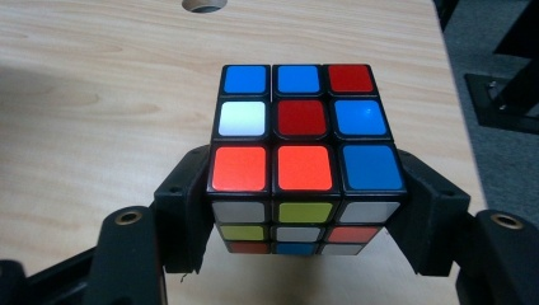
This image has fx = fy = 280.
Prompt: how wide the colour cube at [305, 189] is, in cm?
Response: 5 centimetres

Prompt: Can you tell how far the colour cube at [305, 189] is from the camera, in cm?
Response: 7 centimetres

